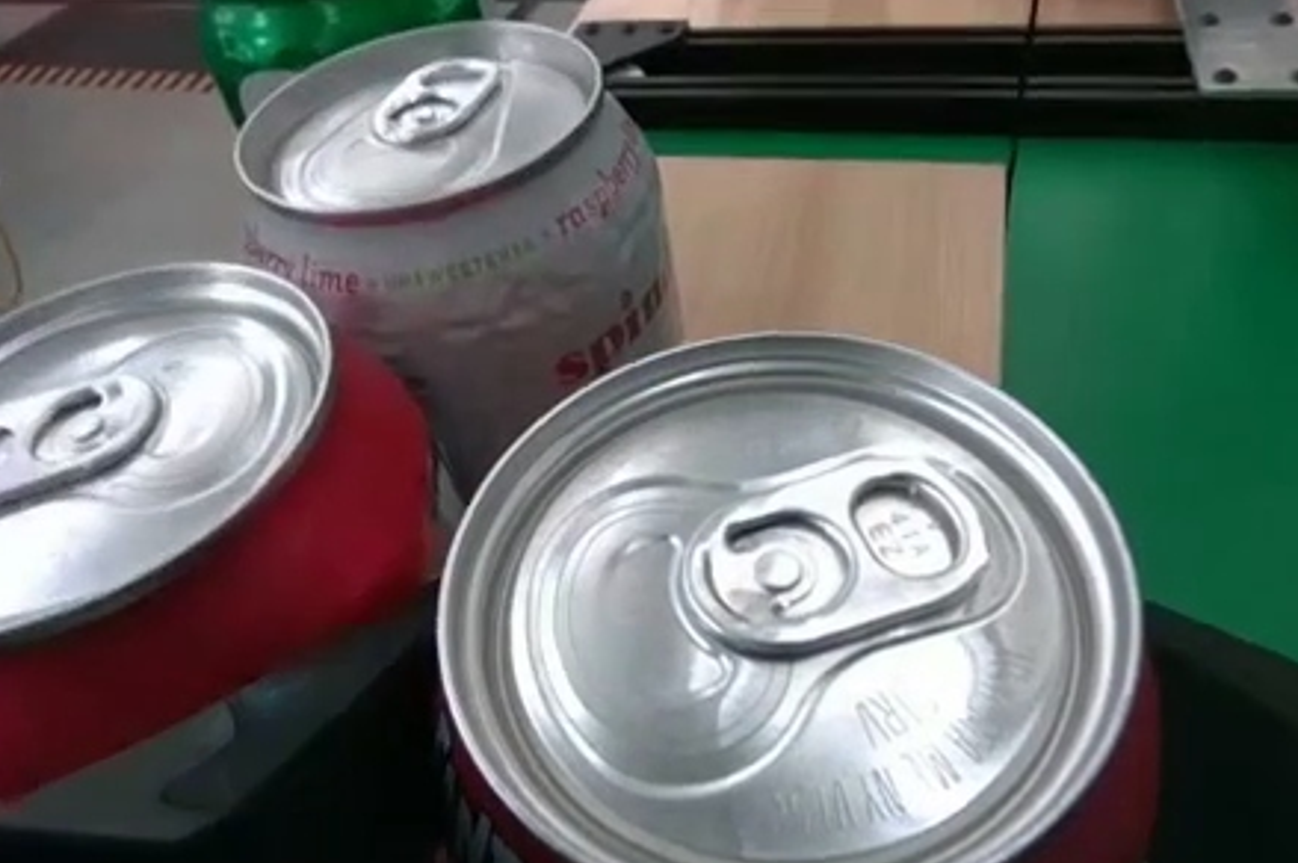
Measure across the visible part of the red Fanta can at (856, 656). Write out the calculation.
True size ~ 5.1 cm
Endpoints: (442, 656), (1142, 656)
Size in the image = 1142 - 442 = 700 px
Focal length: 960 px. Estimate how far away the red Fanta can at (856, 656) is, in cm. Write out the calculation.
Depth = focal length * true size / size in the image = 960 * 5.1 / 700 = 7.0 cm
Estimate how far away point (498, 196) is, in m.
0.12
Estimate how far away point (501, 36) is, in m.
0.15
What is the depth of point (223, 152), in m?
2.27
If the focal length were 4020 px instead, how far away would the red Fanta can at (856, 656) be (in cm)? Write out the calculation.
Depth = focal length * true size / size in the image = 4020 * 5.1 / 700 = 29.3 cm
